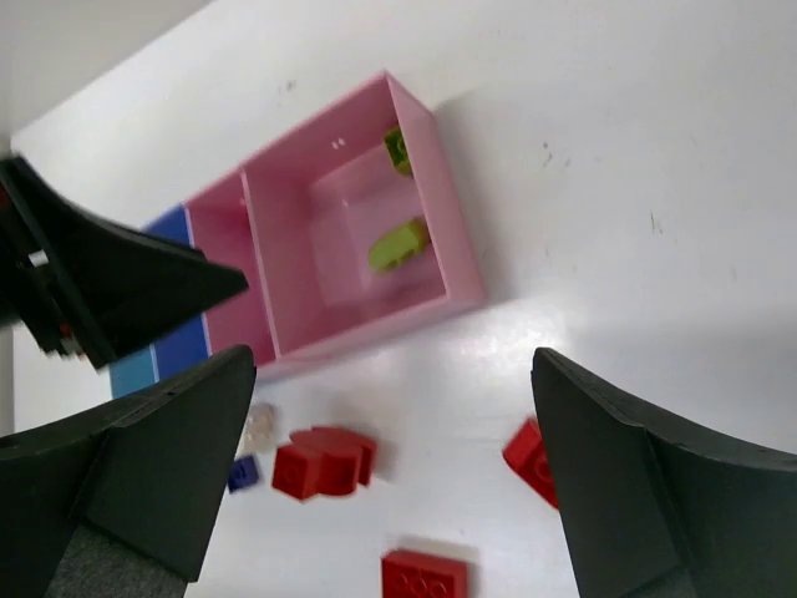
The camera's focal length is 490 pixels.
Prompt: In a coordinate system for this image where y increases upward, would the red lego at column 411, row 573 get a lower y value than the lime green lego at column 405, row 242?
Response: Yes

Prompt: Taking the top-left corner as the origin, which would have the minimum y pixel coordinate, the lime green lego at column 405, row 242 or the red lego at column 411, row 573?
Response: The lime green lego

